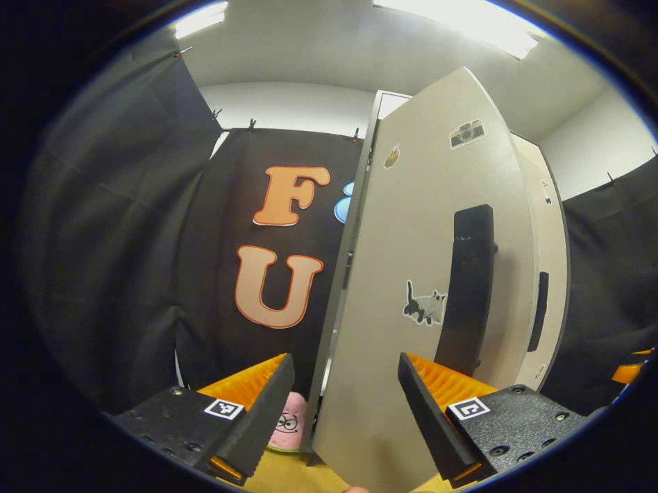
> What depth would a depth sensor at the camera report for the point at column 287, row 170, in inches?
34.5 in
> Determine the distance from the point at column 287, row 170 to the point at column 274, row 90. In inches, please.
49.6 in
> From this vantage point, how far off is the point at column 200, row 347, in inches?
26.0 in
> What distance is the point at column 274, row 90 from the camera at, in inches?
54.2 in
> Between the point at column 219, row 305 and the point at column 200, row 347, what's the distance, in inches?
8.6 in
